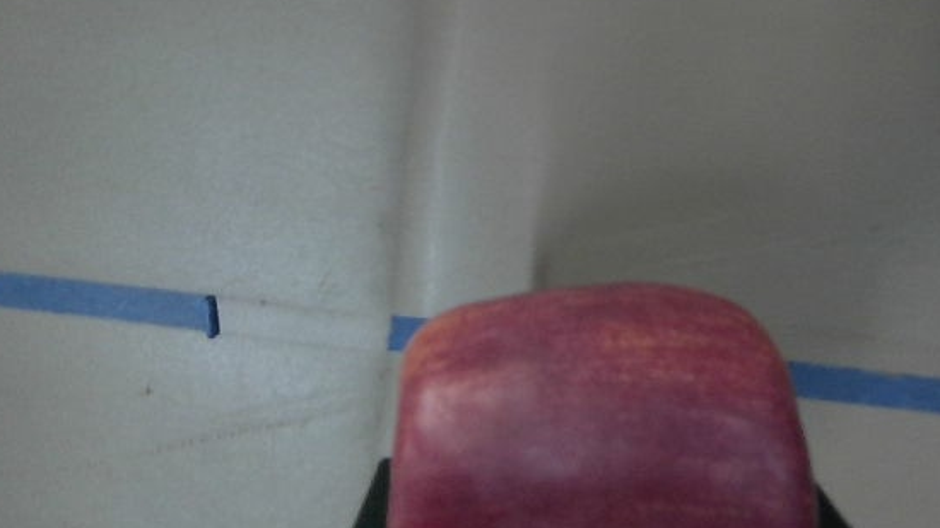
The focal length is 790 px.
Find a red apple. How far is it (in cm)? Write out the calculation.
Pixel: (600, 455)
Edges: (395, 450), (805, 450)
Apparent size = 805 − 395 = 410 px
Real size ≈ 6.9 cm
Depth = focal length × real size / apparent size = 790 × 6.9 / 410 = 13.3 cm
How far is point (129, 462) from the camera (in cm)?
22.2
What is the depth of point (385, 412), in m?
0.215
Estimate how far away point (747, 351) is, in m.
0.140
